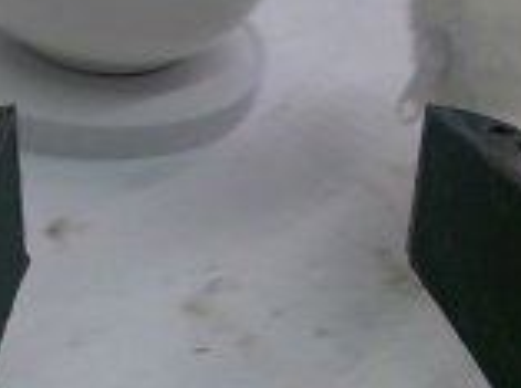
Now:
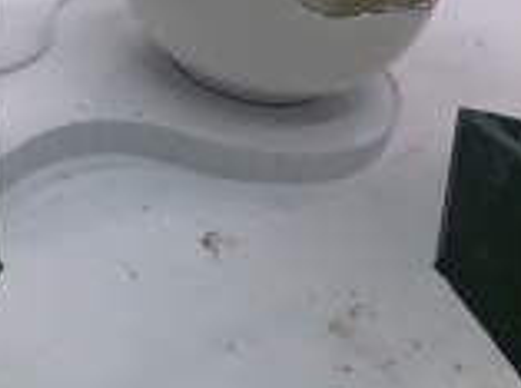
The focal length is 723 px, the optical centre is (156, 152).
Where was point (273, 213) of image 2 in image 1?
[129, 191]
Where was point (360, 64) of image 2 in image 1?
[209, 24]
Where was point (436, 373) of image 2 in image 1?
[298, 341]
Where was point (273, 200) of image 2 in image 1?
[129, 177]
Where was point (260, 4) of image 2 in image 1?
out of view
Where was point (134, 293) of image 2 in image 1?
out of view
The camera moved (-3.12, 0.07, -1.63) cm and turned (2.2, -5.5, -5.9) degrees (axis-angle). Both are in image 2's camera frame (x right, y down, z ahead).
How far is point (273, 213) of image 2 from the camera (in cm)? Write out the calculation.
Same point in image 1: (129, 191)
Lens distortion: small
Without the rotation = (129, 191) rotated by (-2.2, 5.5, 5.9) degrees = (193, 220)
Disparity in x = 193 − 273 = -80 px
Pixels from centre = 193 − 156 = 37 px
Depth = (focal length × move right − pixels from centre × move ahead) / disparity = (723 × (-3.12) − 37 × (-1.63)) / (-80) = (-2255.76 − (-60.31)) / (-80) = -2195.45 / (-80) = 27.4 cm
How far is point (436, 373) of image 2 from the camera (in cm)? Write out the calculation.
Same point in image 1: (298, 341)
Lens distortion: small
Without the rotation = (298, 341) rotated by (-2.2, 5.5, 5.9) degrees = (351, 393)
Disparity in x = 351 − 436 = -85 px
Pixels from centre = 351 − 156 = 195 px
Depth = (focal length × move right − pixels from centre × move ahead) / disparity = (723 × (-3.12) − 195 × (-1.63)) / (-85) = (-2255.76 − (-317.85)) / (-85) = -1937.91 / (-85) = 22.8 cm
